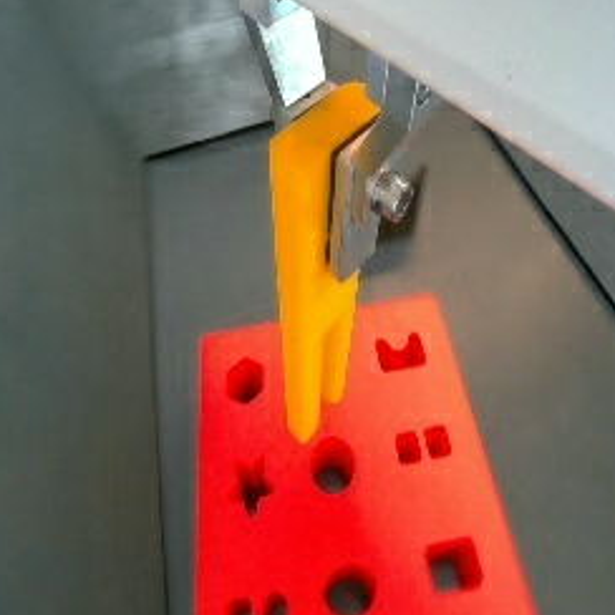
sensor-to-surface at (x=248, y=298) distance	45.7 cm
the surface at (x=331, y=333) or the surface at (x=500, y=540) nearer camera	the surface at (x=331, y=333)
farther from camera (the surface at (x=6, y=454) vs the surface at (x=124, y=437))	the surface at (x=124, y=437)
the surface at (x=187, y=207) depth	53.0 cm
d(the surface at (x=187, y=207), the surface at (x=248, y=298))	15.0 cm
